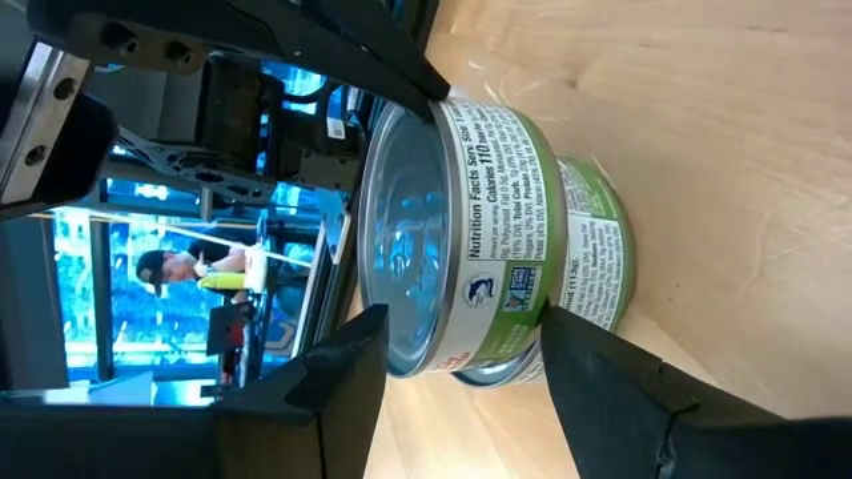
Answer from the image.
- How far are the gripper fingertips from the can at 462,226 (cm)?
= 2.4
